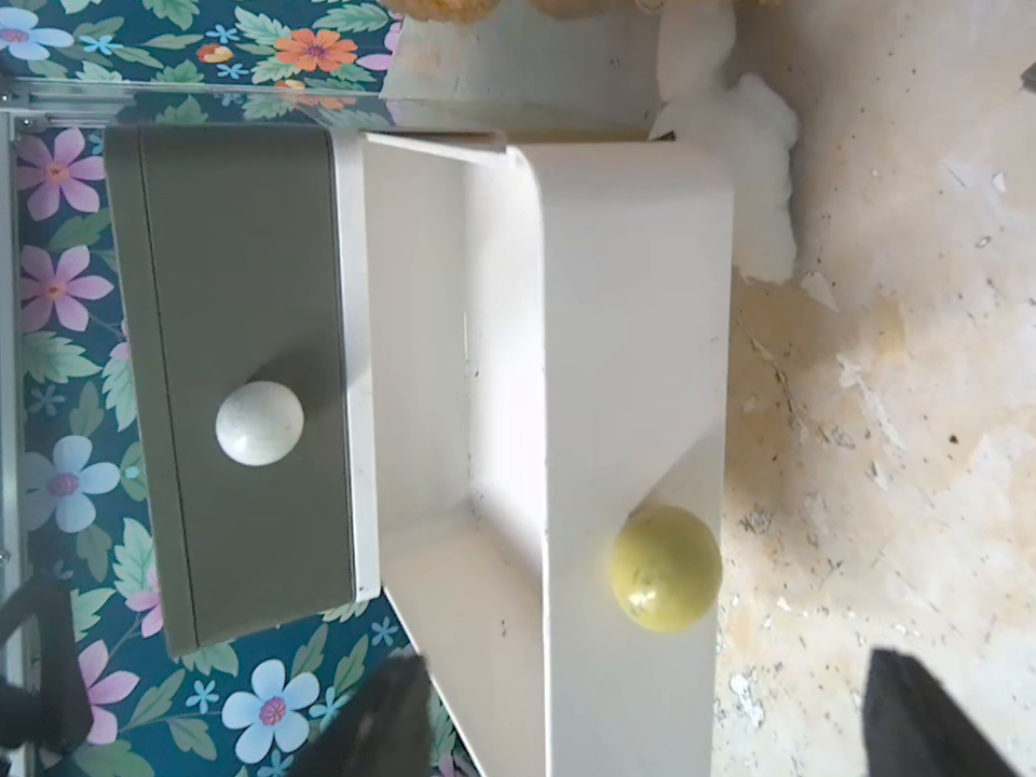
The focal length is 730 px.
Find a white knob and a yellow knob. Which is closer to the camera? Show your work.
White knob: pixel (258, 425), depth ≈ 26.7 cm
Yellow knob: pixel (662, 570), depth ≈ 17.9 cm
Depths: 17.9 < 26.7
Closer: yellow knob
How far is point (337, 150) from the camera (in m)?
0.28
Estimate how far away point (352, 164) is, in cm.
27.7
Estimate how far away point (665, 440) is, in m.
0.19
